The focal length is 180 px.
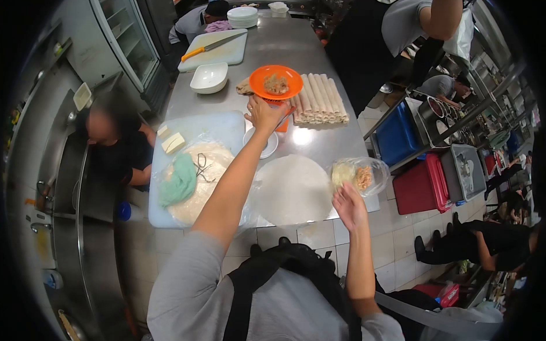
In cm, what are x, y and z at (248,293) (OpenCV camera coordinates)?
(-3.7, 18.4, 21.7)

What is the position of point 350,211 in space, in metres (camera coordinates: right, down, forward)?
(0.185, 0.099, 0.388)

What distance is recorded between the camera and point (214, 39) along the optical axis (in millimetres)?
753

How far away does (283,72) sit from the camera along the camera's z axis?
47.1 centimetres

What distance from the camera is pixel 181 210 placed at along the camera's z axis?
464 millimetres

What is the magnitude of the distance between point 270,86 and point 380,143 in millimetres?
1336

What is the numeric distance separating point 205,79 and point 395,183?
5.860 feet

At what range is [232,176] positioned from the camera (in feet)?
1.195

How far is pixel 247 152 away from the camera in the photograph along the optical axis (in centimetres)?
39.8

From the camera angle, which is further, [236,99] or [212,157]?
[236,99]

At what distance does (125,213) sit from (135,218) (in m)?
0.101

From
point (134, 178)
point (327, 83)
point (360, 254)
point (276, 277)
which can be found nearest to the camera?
point (276, 277)

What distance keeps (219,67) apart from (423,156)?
1.424m

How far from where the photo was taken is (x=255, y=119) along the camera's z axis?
47.0 centimetres

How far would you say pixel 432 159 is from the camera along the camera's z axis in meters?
0.914

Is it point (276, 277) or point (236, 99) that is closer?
point (276, 277)

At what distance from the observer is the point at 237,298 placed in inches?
7.88

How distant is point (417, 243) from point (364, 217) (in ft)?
5.531

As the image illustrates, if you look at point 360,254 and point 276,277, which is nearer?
point 276,277

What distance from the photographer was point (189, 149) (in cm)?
53.5

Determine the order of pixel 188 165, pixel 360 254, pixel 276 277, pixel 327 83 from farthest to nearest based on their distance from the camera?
pixel 327 83 → pixel 188 165 → pixel 360 254 → pixel 276 277

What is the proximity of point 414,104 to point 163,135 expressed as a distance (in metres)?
1.432

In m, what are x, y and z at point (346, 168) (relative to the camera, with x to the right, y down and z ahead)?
(0.224, -0.007, 0.509)
